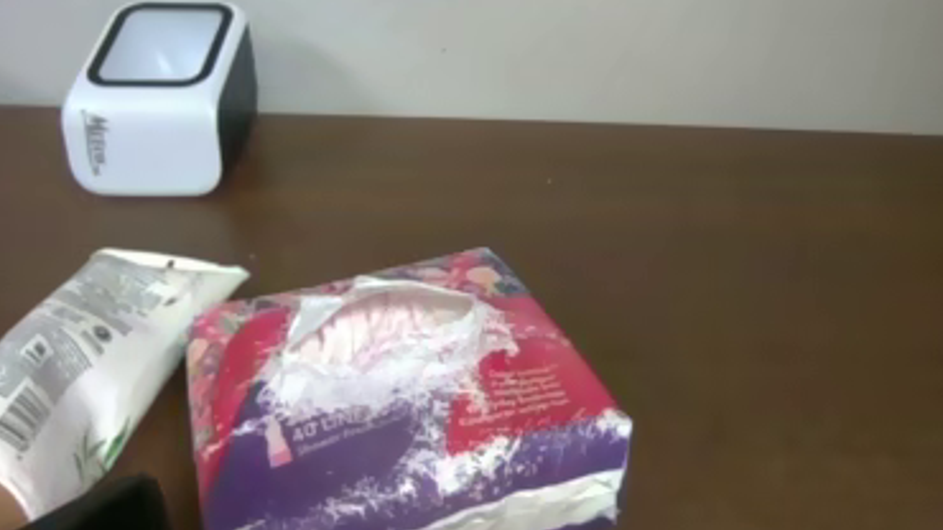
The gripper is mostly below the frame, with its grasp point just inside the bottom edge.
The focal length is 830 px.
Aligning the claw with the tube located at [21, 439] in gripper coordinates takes 17.8cm to the left and 10.1cm down.
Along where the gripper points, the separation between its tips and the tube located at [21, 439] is 13.5cm.
